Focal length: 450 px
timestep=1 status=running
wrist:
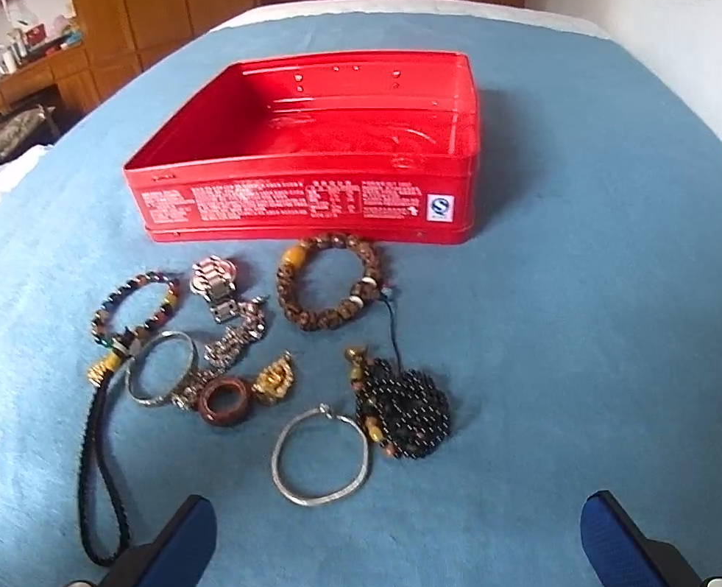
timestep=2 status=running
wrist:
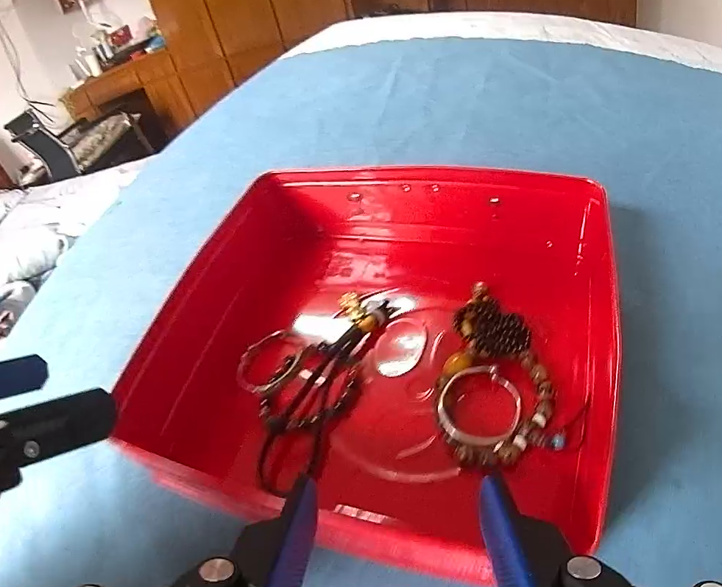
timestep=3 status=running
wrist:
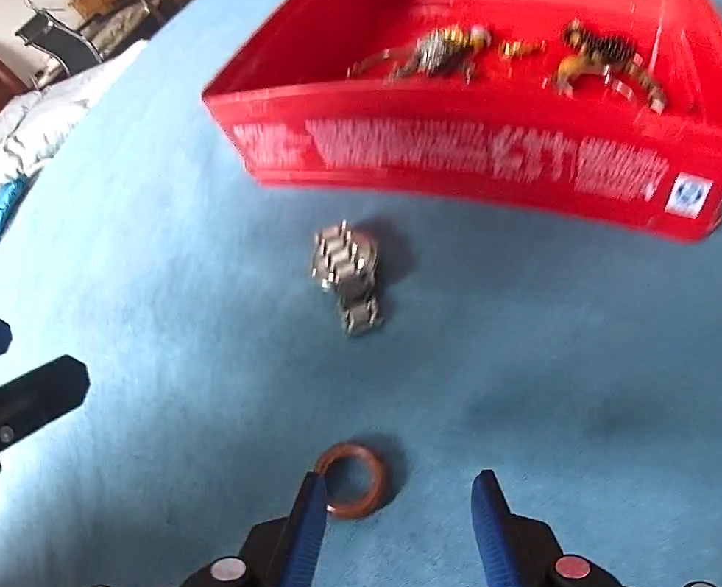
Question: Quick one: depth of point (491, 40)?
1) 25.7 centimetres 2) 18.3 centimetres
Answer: 1) 25.7 centimetres

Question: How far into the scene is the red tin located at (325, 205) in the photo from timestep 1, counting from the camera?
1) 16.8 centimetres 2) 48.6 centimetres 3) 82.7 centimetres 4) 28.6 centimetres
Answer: 4) 28.6 centimetres

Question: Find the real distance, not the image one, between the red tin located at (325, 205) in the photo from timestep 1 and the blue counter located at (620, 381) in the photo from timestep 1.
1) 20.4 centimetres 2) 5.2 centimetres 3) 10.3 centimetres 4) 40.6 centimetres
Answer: 1) 20.4 centimetres

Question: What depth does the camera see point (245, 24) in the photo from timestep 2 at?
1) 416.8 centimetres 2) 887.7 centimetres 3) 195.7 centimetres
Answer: 3) 195.7 centimetres

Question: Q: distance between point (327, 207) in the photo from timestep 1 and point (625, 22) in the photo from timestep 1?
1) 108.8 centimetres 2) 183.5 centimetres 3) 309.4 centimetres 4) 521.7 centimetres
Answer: 1) 108.8 centimetres

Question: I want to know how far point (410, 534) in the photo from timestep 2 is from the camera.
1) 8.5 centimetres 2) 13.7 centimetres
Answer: 2) 13.7 centimetres

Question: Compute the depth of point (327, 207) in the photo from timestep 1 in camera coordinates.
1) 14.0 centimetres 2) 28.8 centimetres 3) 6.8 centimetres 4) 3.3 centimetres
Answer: 2) 28.8 centimetres

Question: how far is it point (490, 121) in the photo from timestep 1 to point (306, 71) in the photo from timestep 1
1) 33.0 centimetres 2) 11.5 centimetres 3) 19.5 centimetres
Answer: 3) 19.5 centimetres

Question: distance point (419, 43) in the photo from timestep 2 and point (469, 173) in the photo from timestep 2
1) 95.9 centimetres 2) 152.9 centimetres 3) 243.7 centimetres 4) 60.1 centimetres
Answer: 4) 60.1 centimetres

